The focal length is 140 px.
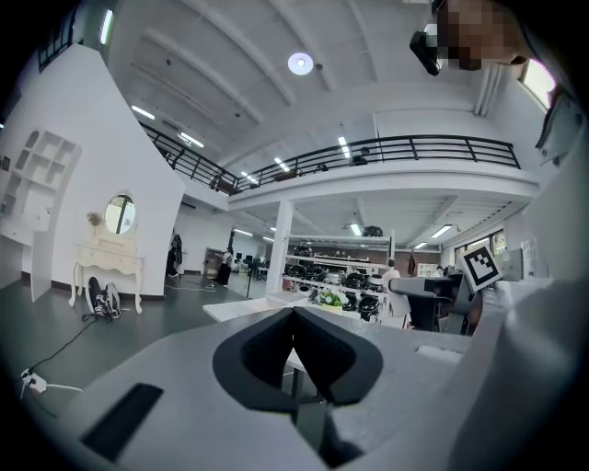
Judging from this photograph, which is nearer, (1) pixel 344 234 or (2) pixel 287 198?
(2) pixel 287 198

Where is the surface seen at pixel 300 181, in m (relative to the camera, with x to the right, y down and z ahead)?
(0.125, -1.170, 2.841)

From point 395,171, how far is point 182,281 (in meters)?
5.515

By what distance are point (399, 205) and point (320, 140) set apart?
460.7cm

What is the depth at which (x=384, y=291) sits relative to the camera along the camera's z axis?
6.234 feet

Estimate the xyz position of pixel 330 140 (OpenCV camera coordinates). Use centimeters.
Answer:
(159.3, -424.3, 530.7)

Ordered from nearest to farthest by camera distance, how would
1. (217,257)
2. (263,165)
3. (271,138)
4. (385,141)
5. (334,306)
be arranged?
(334,306), (385,141), (271,138), (217,257), (263,165)

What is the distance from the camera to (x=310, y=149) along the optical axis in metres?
6.047

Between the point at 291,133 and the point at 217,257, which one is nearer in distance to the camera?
the point at 291,133

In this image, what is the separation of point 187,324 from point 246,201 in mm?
3315

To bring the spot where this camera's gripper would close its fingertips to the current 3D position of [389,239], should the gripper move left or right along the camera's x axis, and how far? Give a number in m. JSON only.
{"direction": "right", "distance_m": 1.485}

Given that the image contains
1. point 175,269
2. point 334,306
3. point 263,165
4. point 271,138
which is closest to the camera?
point 334,306

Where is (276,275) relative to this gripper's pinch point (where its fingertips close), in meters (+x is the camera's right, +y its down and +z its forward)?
(-0.377, 0.747, 2.667)

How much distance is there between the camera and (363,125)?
4.154 metres

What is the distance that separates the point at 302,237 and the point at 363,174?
1.666 m

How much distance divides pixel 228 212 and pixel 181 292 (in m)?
2.889

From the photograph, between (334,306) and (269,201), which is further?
(269,201)

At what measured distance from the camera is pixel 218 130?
16.407 ft

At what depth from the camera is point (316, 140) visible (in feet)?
17.927

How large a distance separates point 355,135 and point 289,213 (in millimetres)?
4810

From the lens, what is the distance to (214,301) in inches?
99.92

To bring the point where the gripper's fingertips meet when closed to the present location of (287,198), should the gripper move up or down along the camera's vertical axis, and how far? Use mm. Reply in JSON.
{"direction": "up", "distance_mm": 915}

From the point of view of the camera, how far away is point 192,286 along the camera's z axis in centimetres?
306.9

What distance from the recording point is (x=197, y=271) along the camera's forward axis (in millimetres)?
4611

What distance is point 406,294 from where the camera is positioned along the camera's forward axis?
0.182 m

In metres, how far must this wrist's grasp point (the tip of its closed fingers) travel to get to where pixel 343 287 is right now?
2.339

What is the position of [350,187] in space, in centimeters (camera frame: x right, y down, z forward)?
(99.5, -88.6, 231.9)
